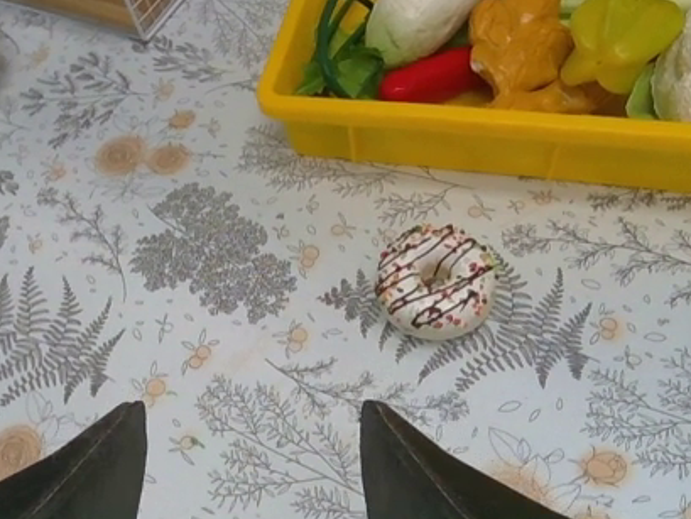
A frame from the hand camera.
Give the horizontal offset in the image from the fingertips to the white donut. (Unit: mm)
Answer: right by 100 millimeters
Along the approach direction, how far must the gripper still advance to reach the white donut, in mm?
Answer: 176 millimeters
